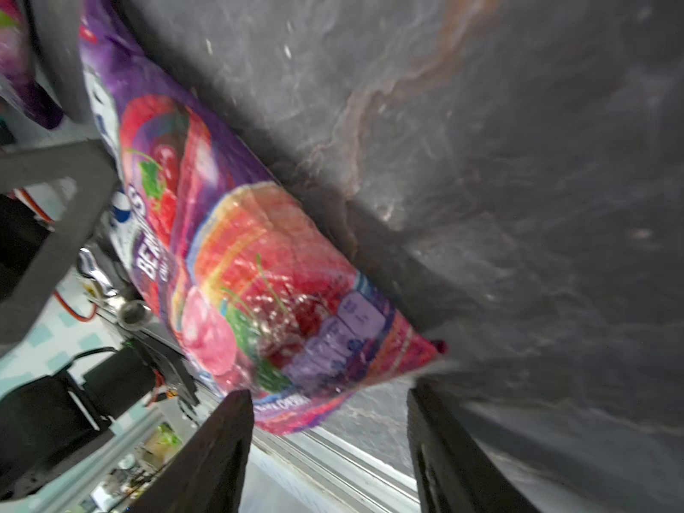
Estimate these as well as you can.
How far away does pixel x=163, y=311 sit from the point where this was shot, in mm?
136 mm
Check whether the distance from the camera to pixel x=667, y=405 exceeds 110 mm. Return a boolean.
False
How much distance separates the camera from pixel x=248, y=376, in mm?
103 mm
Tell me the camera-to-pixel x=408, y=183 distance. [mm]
69 mm
